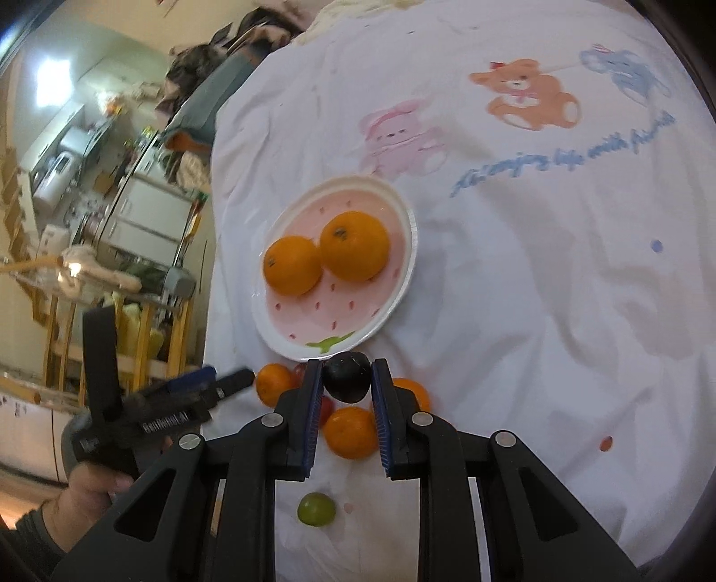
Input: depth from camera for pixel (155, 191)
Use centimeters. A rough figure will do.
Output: about 202 cm
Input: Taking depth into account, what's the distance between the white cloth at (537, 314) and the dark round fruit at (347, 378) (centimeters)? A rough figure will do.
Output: about 13 cm
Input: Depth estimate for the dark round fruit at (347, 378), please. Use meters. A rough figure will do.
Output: about 0.12 m
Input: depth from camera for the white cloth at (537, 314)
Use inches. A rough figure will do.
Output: about 6 in
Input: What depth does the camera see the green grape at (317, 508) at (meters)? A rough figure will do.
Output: about 0.18 m
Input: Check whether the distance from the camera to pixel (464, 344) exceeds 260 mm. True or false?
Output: false
